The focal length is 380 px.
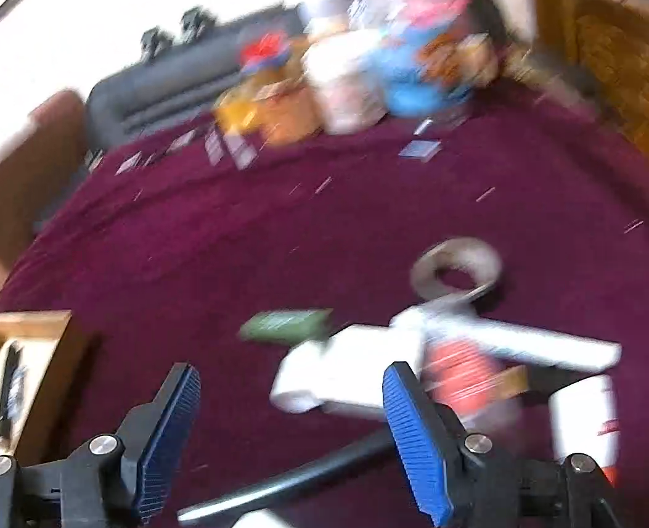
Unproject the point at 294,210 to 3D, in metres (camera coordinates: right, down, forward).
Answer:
(-0.029, -0.053, 0.373)

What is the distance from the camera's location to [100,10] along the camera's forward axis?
1.26m

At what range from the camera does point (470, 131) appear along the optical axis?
38.9 centimetres

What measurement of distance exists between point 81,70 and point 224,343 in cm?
193.3

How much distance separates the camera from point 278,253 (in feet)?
1.09

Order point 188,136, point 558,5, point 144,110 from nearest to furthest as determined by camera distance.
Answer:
point 188,136, point 558,5, point 144,110

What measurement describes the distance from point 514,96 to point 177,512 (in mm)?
540

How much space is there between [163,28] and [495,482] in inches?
73.65

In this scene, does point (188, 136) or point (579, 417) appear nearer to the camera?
point (579, 417)

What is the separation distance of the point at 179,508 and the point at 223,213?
0.30 meters

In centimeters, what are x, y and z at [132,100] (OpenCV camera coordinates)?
(-80.4, -70.8, 137.4)

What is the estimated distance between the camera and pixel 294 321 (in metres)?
0.26

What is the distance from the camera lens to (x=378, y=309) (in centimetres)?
26.4

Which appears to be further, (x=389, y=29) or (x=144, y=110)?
(x=144, y=110)

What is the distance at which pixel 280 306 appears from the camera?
0.29 metres

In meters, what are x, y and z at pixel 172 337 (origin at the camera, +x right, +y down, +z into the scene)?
(-0.125, 0.061, 0.293)

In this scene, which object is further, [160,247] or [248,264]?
[160,247]

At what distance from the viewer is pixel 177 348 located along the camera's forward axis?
11.21 inches

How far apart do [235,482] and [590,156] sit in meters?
0.40

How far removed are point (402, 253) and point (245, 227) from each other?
0.534 feet

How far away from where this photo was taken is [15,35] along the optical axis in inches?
48.22

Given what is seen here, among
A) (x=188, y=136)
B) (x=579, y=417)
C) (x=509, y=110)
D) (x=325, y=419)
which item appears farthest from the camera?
(x=188, y=136)

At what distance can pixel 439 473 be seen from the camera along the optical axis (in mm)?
69
